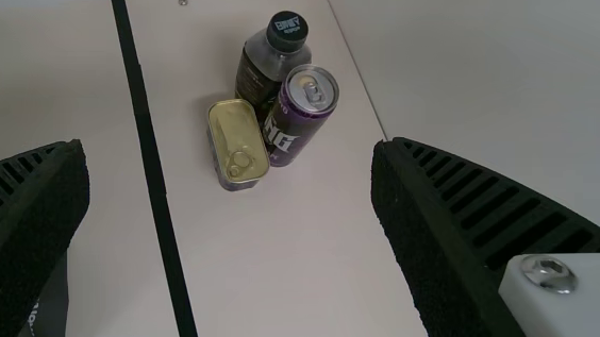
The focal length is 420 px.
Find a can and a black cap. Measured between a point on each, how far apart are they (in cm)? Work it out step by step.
Can: at (305, 102), depth ≈ 39.7 cm
Black cap: at (286, 31), depth ≈ 40.9 cm
Gap across the image ≈ 7.2 cm
Depth gap = 40.9 - 39.7 = 1.2 cm
Distance = √(gap across the image² + depth gap²) = √(7.2² + 1.2²) = 7.3 cm
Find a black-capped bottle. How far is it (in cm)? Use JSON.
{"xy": [277, 49], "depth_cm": 42.0}
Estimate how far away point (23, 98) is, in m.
0.498
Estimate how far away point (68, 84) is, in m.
0.516
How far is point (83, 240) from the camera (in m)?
0.445
